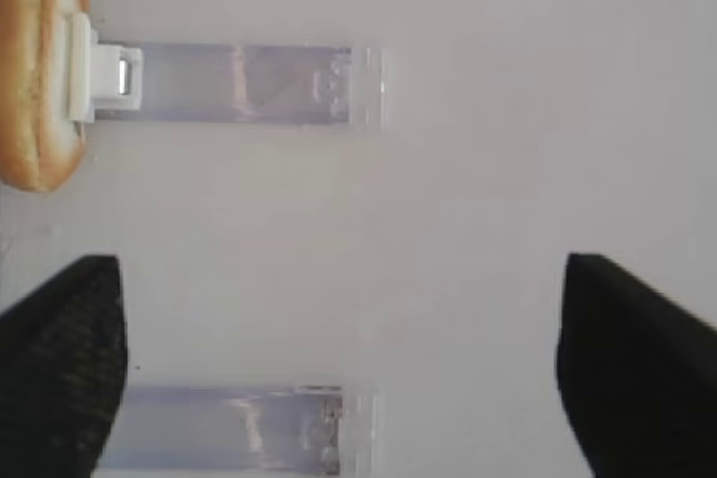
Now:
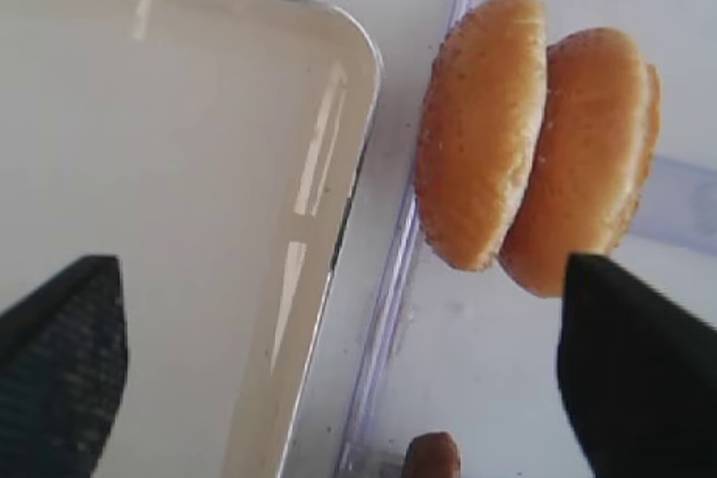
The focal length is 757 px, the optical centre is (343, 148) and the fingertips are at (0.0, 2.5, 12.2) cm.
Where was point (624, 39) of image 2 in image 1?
out of view
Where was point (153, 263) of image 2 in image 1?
out of view
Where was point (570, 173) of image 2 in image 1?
out of view
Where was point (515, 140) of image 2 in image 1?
out of view
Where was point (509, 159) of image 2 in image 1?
out of view
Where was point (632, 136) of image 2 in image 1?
[21, 17]
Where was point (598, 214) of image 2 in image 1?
[5, 95]
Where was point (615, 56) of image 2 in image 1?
out of view
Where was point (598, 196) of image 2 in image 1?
out of view
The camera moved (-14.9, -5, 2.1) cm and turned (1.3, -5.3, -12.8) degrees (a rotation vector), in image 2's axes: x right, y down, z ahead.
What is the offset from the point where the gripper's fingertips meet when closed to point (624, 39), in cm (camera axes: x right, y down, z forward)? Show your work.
Same point in image 1: out of view, so can't triangulate
Estimated depth ~ 24.2 cm
Right of the camera = (x - centre x) * depth / focal length = (624 - 343) * 24.2 / 757 = 9.0 cm
Down from the camera = (y - centre y) * depth / focal length = (39 - 148) * 24.2 / 757 = -3.5 cm
From the fingertips = (right, down, depth) - fingertips = (9.0, -3.5, 24.2) - (0.0, 2.5, 12.2) = (9.0, -6.0, 12.0) cm
If I closed now, would that point be between the fingertips? no
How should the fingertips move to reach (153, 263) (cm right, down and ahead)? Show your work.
Same point in image 1: out of view, so can't triangulate
Estimated depth ~ 32.4 cm
Right of the camera = (x - centre x) * depth / focal length = (153 - 343) * 32.4 / 757 = -8.1 cm
Down from the camera = (y - centre y) * depth / focal length = (263 - 148) * 32.4 / 757 = 4.9 cm
From the fingertips = (right, down, depth) - fingertips = (-8.1, 4.9, 32.4) - (0.0, 2.5, 12.2) = (-8.1, 2.4, 20.2) cm
If I closed now, would that point be between the fingertips? no
